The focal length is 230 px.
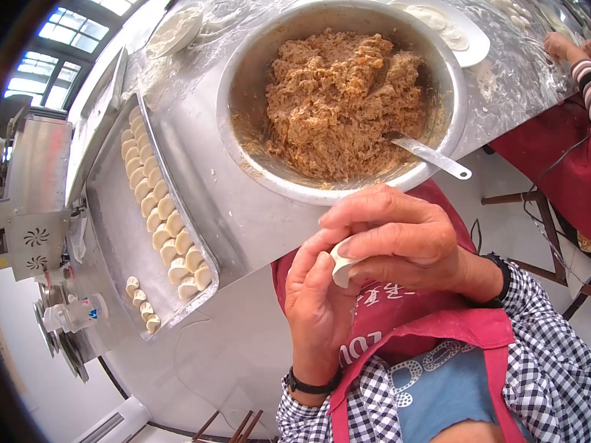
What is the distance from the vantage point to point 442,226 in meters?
0.130

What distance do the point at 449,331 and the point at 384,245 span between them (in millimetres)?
102

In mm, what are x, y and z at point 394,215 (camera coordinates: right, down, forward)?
(66, -4, 142)

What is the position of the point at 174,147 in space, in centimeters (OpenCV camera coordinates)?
(-24.0, -14.4, 38.1)

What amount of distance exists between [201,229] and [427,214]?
0.330m

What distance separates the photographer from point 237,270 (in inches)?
13.38

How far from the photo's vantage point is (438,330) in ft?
0.468

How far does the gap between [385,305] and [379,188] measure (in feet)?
0.531

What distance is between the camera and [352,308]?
0.672 ft

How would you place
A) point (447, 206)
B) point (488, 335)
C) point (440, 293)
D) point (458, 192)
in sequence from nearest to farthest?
point (488, 335)
point (440, 293)
point (447, 206)
point (458, 192)

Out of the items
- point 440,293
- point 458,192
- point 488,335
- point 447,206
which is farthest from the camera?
point 458,192

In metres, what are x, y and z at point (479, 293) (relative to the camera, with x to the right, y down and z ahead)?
(0.185, 0.073, 0.165)

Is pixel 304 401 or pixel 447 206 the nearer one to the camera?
pixel 304 401

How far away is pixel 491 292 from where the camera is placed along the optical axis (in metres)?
0.165

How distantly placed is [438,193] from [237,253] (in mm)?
349

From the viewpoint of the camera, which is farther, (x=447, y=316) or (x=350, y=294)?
(x=350, y=294)

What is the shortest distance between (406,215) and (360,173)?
13.3 centimetres

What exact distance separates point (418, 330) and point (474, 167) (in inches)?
33.91

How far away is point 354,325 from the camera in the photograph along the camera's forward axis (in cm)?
25.7

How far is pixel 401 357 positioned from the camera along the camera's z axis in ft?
0.635

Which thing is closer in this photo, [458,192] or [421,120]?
[421,120]

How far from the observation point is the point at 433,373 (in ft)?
0.491

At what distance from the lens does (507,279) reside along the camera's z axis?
0.168 m
